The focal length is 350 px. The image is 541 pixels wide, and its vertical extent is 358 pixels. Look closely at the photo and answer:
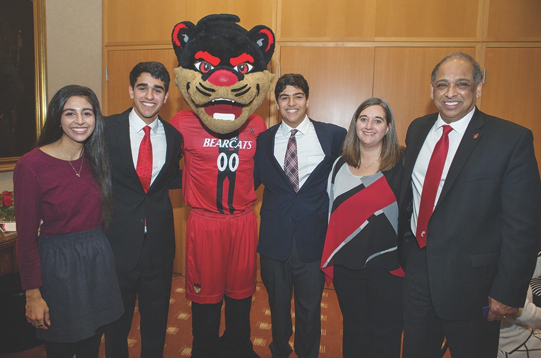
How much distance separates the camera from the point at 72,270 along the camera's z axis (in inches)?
60.5

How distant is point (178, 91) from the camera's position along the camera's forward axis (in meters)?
3.83

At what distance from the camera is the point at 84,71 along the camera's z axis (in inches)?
144

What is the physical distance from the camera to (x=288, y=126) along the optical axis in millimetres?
2213

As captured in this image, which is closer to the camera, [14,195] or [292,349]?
[14,195]

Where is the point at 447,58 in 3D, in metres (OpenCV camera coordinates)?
(0.84, -0.58, 1.66)

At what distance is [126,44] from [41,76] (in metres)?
1.06

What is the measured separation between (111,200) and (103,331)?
658 mm

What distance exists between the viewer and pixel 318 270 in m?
2.14

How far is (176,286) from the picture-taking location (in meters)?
3.73

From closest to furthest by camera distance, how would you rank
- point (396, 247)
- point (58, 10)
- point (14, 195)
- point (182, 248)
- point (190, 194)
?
point (14, 195) → point (396, 247) → point (190, 194) → point (58, 10) → point (182, 248)

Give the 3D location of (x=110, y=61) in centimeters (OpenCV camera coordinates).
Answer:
(-178, -132, 389)

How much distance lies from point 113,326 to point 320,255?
1244 mm

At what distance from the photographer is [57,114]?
156 centimetres

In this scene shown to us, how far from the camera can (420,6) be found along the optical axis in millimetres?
3350

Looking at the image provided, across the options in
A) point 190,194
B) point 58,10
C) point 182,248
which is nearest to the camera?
point 190,194

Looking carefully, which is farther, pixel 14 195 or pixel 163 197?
pixel 163 197

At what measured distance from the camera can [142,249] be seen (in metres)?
1.94

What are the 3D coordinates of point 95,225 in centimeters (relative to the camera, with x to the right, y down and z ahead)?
(-83, 22, 166)

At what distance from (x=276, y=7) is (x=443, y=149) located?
2.58m

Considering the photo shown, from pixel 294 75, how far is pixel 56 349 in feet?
6.34

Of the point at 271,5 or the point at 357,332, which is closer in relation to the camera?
the point at 357,332

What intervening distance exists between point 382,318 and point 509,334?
77 centimetres
